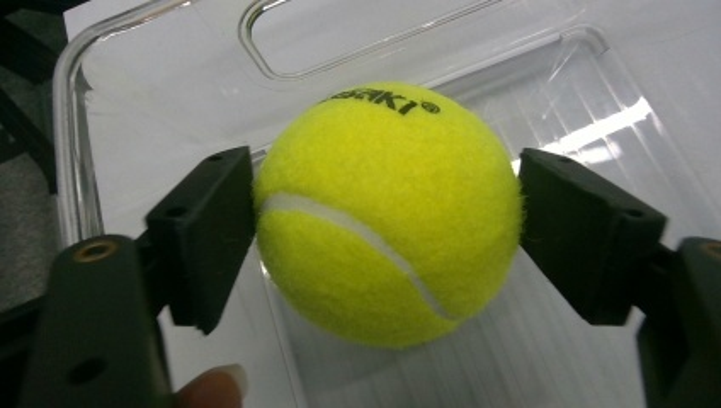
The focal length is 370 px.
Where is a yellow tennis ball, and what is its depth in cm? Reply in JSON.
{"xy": [388, 211], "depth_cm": 7.5}
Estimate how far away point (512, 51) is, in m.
0.143
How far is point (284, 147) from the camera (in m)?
0.091
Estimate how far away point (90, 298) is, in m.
0.060
